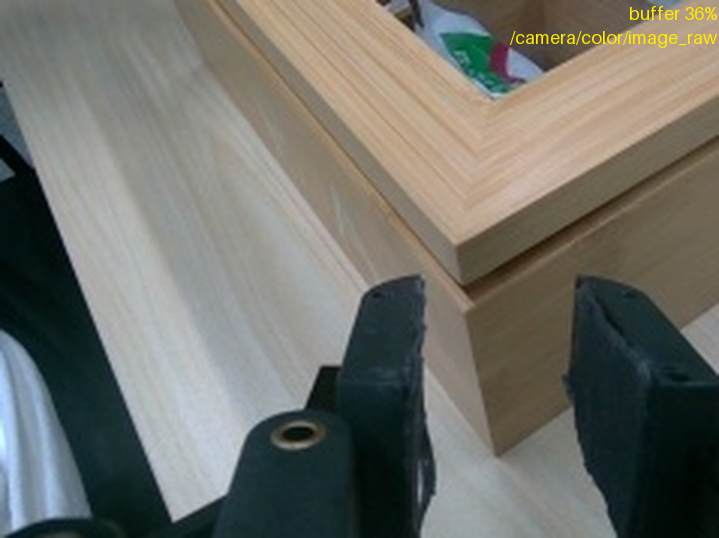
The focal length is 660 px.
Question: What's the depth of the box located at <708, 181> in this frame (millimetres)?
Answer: 124

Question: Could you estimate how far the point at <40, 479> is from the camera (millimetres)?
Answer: 220

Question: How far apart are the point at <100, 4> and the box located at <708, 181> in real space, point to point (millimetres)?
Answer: 336

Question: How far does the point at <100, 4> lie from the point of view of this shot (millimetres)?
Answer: 363

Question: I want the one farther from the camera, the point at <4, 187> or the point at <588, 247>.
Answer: point at <4, 187>

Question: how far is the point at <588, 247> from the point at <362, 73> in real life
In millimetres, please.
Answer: 54

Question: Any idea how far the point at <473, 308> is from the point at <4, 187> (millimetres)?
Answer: 349

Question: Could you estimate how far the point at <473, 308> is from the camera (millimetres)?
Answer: 113

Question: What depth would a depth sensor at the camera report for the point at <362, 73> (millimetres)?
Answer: 127

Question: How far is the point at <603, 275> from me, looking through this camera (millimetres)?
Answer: 128

